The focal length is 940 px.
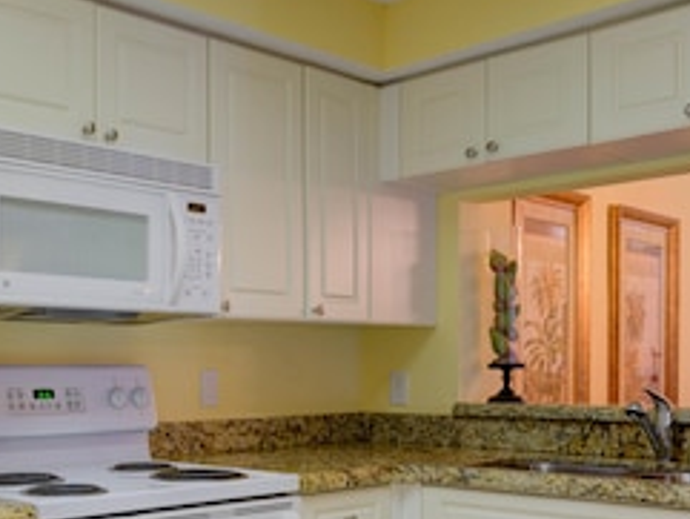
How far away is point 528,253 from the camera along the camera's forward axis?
13.1 feet

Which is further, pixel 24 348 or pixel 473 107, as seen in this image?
pixel 473 107

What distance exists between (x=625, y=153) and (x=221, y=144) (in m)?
1.16

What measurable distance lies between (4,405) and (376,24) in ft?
5.55

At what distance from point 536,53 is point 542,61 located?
0.11 ft

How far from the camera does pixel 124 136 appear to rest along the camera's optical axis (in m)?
2.41

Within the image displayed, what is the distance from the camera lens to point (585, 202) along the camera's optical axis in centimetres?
441

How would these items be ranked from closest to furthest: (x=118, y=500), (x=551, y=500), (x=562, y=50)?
(x=118, y=500) → (x=551, y=500) → (x=562, y=50)

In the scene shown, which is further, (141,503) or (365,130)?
(365,130)

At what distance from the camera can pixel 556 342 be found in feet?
13.7

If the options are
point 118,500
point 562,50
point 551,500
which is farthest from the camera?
point 562,50

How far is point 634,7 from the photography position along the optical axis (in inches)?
108

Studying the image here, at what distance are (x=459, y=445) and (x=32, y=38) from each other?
192 cm

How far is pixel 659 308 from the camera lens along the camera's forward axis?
5189 mm

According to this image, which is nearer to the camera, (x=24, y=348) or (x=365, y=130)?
(x=24, y=348)

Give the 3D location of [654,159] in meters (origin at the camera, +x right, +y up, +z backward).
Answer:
(0.86, 0.27, -3.02)

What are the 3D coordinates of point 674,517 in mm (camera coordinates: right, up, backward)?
(725, -590, -2253)

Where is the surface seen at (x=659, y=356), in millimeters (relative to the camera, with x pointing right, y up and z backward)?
(1554, -524, -5175)

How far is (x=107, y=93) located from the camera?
2393mm

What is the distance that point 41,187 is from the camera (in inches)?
84.3

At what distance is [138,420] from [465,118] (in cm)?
136

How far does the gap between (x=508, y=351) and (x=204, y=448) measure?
1.11 metres

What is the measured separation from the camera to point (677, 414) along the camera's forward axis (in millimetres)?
2898
